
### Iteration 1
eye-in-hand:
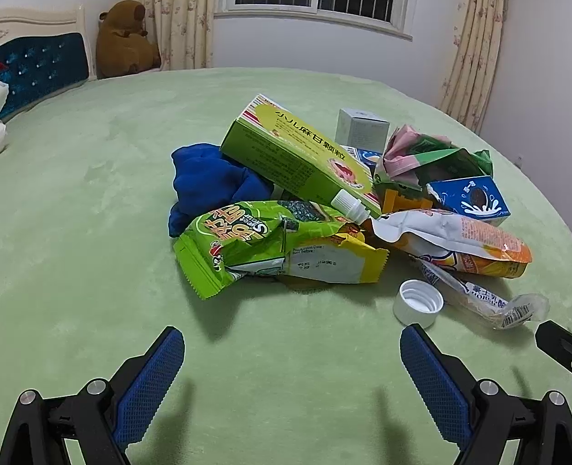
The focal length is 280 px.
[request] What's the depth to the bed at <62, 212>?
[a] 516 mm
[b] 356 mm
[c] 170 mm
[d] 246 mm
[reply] d
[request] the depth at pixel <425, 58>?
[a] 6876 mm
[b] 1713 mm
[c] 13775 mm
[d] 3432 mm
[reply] b

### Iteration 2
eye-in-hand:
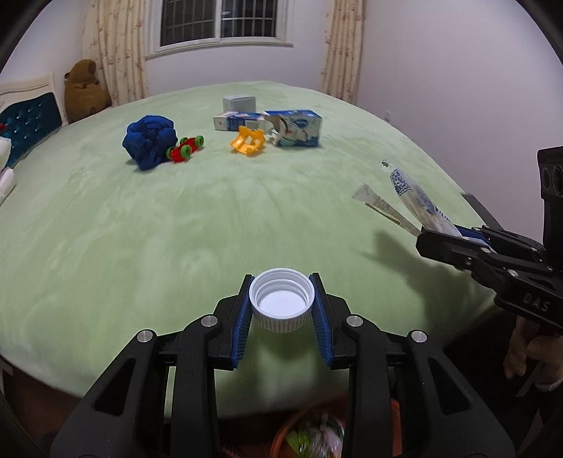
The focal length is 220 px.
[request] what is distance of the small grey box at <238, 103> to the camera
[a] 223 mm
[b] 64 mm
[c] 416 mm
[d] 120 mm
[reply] c
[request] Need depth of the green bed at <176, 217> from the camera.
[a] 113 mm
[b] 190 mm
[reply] b
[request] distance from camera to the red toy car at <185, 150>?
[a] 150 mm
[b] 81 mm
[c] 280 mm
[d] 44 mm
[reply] c

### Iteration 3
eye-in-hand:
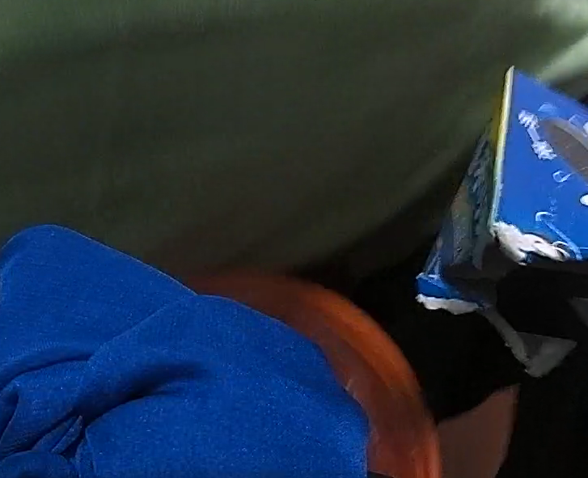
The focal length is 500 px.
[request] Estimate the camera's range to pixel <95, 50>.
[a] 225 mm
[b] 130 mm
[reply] b
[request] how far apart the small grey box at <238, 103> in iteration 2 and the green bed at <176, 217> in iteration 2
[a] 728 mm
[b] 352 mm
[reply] b
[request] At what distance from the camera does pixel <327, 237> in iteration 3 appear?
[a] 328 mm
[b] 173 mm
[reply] a
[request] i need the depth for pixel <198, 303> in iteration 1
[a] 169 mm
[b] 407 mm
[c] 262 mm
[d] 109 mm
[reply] a
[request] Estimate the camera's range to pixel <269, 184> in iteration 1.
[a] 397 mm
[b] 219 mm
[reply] b
